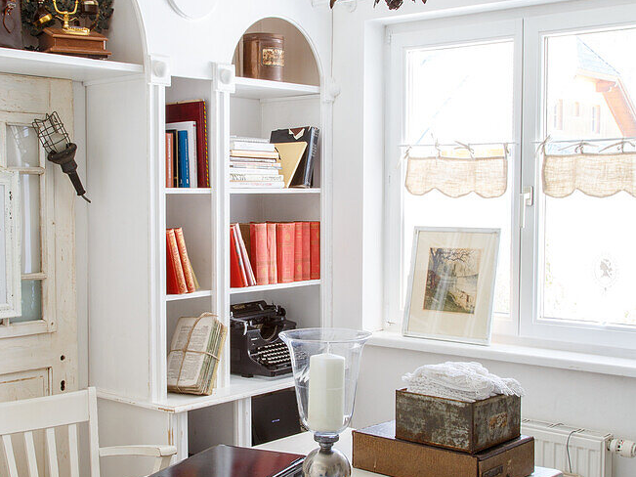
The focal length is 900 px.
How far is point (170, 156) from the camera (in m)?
3.346
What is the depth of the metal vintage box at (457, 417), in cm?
216.6
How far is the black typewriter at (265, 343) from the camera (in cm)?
369.3
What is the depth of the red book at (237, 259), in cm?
365.4
